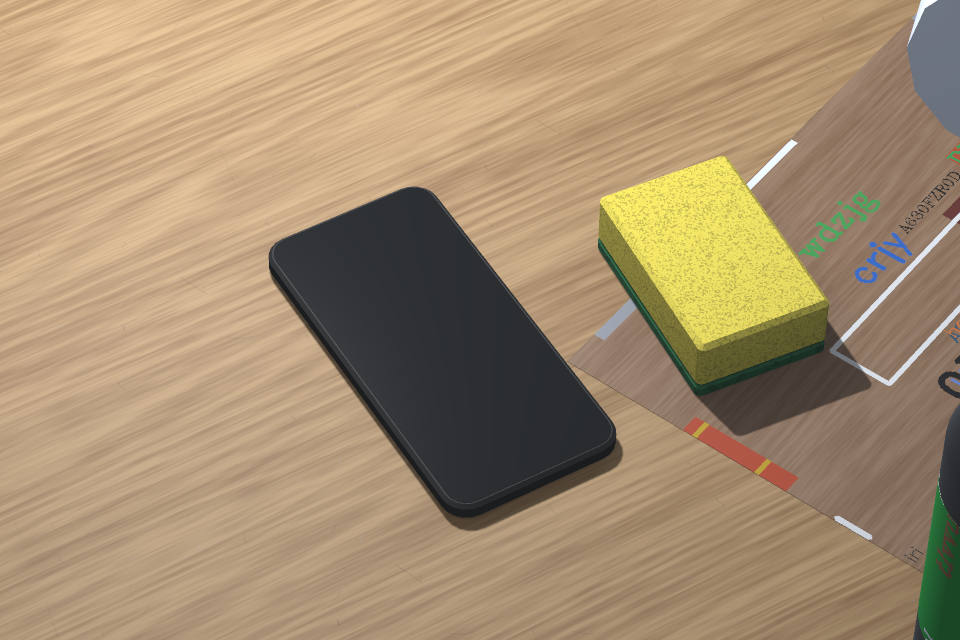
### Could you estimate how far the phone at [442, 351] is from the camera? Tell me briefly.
Somewhere near 1.53 metres.

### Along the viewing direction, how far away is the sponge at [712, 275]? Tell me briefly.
1.52 metres, roughly.

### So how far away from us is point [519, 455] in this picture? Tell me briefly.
Around 1.49 metres.

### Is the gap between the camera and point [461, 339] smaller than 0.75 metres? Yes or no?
no

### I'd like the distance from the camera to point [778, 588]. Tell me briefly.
About 1.46 metres.

